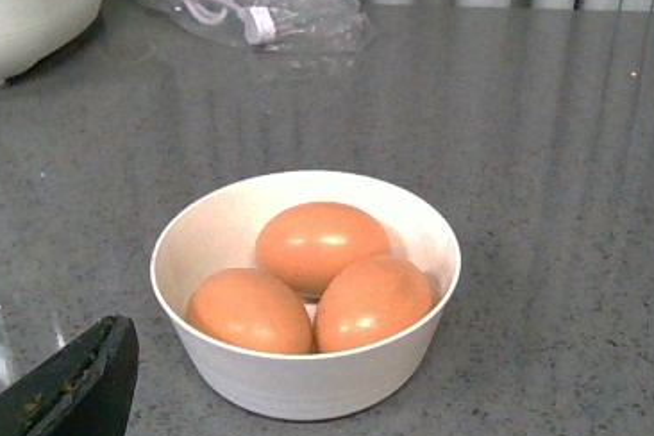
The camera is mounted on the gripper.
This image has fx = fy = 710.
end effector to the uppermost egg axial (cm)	16.8
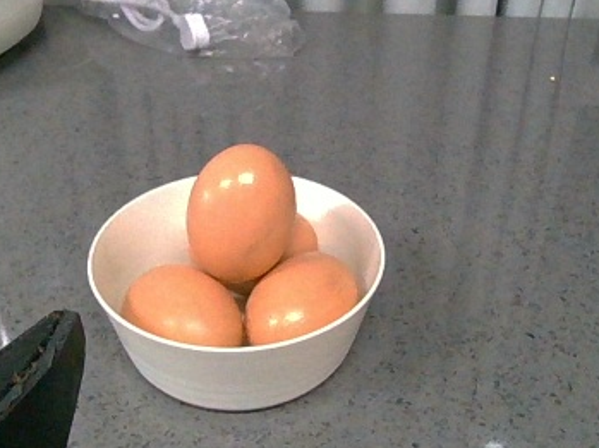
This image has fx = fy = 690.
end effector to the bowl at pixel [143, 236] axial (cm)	17.3
